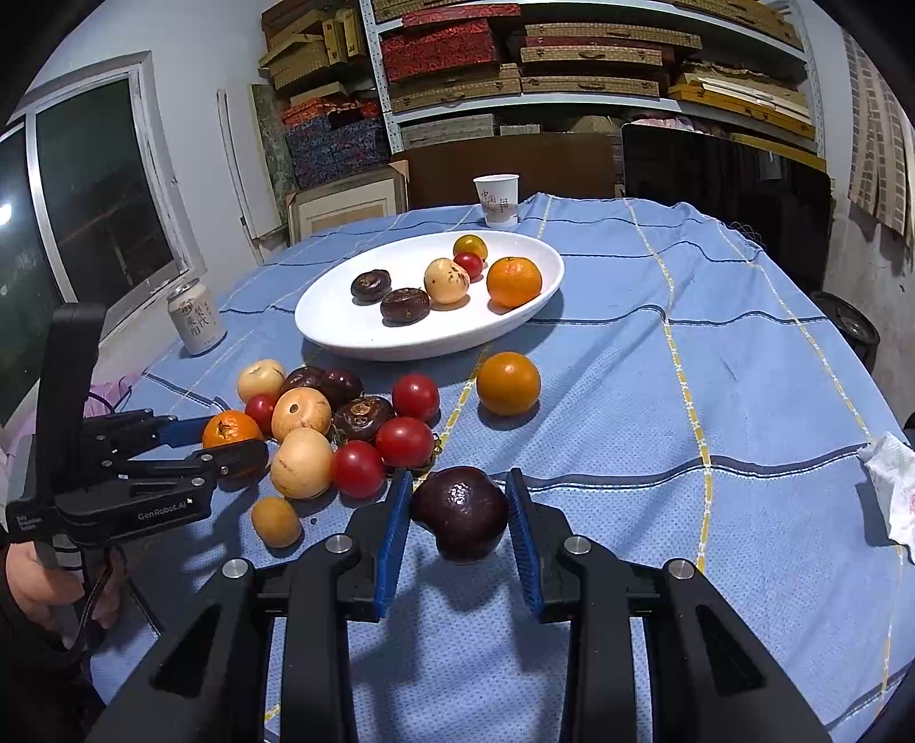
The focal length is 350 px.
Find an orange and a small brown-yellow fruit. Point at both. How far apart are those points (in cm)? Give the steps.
Orange: pixel (509, 378), depth ≈ 19.4 cm
Small brown-yellow fruit: pixel (274, 519), depth ≈ 15.0 cm
Difference in the image plane ≈ 13.9 cm
Depth difference = 19.4 - 15.0 = 4.4 cm
Total distance = √(difference in the image plane² + depth difference²) = √(13.9² + 4.4²) = 14.6 cm
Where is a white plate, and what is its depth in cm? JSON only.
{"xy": [331, 320], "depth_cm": 32.0}
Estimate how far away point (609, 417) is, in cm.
19.7
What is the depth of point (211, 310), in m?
0.36
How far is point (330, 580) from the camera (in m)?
0.06
